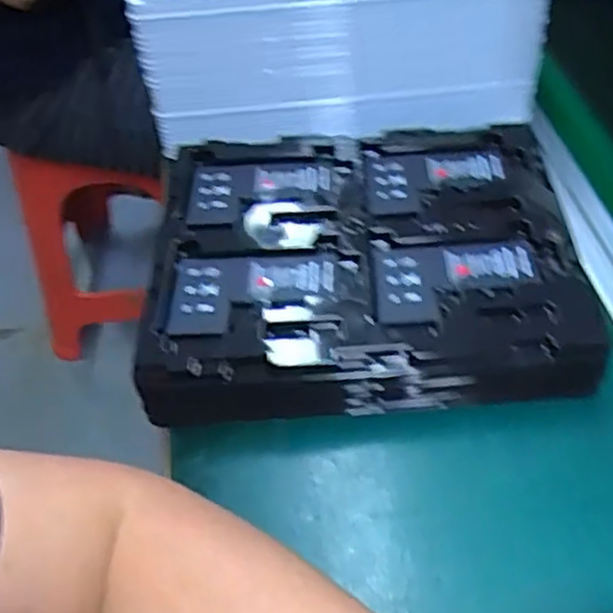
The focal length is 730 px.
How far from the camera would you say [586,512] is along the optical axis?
0.418m

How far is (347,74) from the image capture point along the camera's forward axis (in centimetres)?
58.0

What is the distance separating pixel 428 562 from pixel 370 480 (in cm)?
5.4

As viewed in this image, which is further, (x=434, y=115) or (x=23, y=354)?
(x=23, y=354)

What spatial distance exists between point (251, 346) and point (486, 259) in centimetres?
16.2

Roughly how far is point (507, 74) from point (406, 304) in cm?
25.2

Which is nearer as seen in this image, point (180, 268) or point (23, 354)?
point (180, 268)

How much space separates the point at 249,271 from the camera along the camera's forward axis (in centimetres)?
47.7

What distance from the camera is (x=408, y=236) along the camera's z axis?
1.587 ft

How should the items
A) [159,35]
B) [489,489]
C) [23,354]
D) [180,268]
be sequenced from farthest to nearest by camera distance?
[23,354], [159,35], [180,268], [489,489]

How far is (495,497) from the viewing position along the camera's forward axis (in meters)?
0.420

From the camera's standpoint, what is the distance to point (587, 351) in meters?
0.418

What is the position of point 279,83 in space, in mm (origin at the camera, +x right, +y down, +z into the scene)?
(-22, -181, 582)

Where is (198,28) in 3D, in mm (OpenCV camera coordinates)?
(-81, -210, 543)

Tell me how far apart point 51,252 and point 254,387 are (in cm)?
94.2

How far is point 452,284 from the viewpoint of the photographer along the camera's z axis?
458 mm

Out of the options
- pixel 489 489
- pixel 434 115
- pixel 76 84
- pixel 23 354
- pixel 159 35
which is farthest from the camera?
pixel 23 354

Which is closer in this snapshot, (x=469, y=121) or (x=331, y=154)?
(x=331, y=154)

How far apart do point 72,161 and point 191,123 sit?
534 millimetres

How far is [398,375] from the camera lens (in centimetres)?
42.8

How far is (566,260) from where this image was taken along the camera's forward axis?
1.525 ft

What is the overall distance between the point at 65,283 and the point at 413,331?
38.98 inches

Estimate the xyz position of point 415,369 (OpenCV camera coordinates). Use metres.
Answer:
(0.064, 0.036, 0.425)
